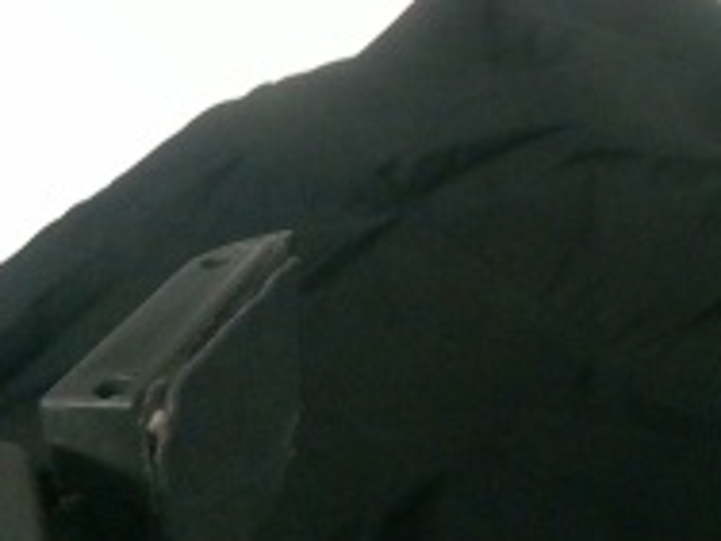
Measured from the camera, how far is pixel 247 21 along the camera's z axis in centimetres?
29.1

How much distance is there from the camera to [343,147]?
237 millimetres

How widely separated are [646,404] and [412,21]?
143mm

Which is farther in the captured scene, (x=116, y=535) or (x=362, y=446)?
(x=362, y=446)

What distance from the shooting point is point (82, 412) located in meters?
0.070

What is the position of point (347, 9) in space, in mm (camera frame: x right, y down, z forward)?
(-4, -87, 279)

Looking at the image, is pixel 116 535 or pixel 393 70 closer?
pixel 116 535

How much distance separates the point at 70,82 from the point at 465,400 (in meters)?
0.194

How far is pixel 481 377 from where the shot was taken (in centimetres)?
17.8

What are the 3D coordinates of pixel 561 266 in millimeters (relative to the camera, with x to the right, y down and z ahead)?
(46, -1, 185)

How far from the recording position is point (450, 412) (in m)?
0.177

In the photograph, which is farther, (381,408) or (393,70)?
(393,70)

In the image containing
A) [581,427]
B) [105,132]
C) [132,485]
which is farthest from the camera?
[105,132]

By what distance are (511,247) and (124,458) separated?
13.3 cm

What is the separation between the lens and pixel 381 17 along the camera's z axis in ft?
0.892

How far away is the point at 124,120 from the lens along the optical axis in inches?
11.13

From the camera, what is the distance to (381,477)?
0.175 m

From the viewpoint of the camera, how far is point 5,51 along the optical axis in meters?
0.321

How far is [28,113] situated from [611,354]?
0.217 m

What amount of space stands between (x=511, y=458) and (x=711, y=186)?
7.9 centimetres

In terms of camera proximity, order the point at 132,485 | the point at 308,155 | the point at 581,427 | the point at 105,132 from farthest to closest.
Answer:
the point at 105,132 > the point at 308,155 > the point at 581,427 > the point at 132,485

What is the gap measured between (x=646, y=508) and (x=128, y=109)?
206 millimetres

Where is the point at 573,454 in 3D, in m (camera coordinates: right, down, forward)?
(0.044, 0.038, 0.168)
